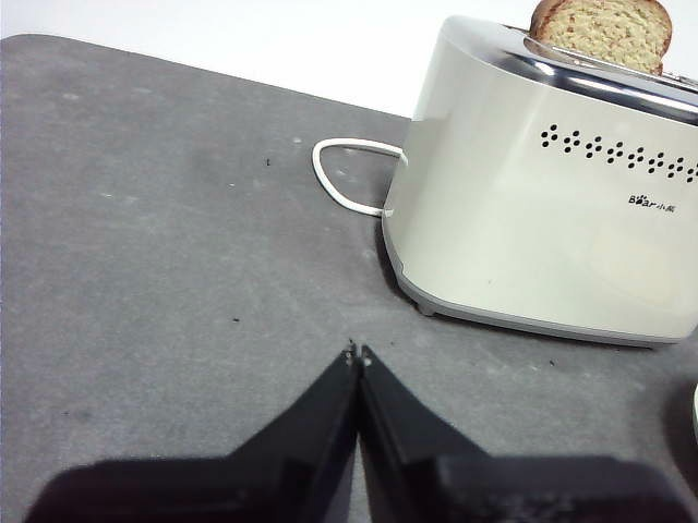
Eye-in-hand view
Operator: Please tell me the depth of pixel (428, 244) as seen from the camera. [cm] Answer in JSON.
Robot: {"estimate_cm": 33.5}
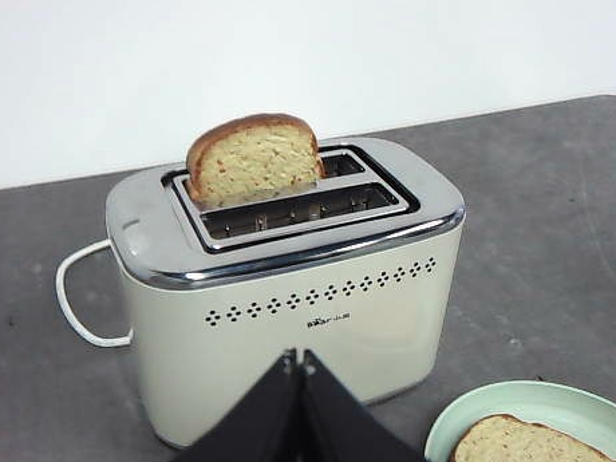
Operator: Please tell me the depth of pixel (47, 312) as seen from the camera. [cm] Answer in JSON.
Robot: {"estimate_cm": 60.8}
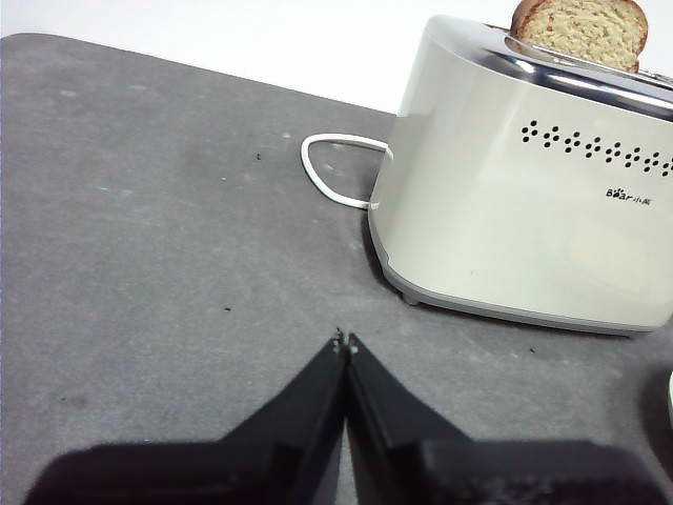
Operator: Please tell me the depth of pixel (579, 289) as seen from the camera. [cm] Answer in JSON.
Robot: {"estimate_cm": 34.3}
